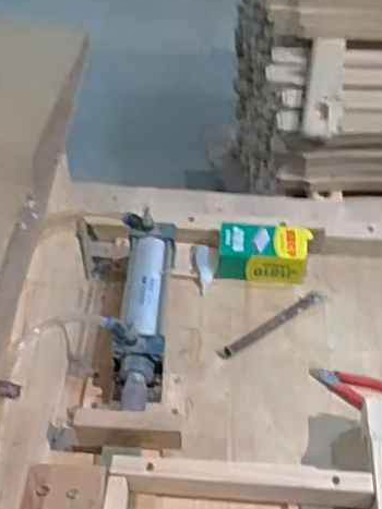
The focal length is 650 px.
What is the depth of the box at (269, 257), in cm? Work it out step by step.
Edge pixels: (217, 251), (308, 255)
Actual span ≈ 12.9 cm
Apparent span = √((308 - 217)² + (255 - 251)²) = 91 px
Depth = focal length · actual span / apparent span = 650 · 12.9 / 91 = 92.1 cm
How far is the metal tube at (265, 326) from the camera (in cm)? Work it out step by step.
Edge pixels: (219, 358), (320, 293)
Actual span ≈ 16.2 cm
Apparent span = √((320 - 219)² + (358 - 293)²) = 120 px
Depth = focal length · actual span / apparent span = 650 · 16.2 / 120 = 87.8 cm
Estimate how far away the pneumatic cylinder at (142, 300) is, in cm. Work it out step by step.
Edge pixels: (145, 212), (126, 410)
Actual span ≈ 25.0 cm
Apparent span = √((145 - 126)² + (410 - 212)²) = 199 px
Depth = focal length · actual span / apparent span = 650 · 25.0 / 199 = 81.7 cm
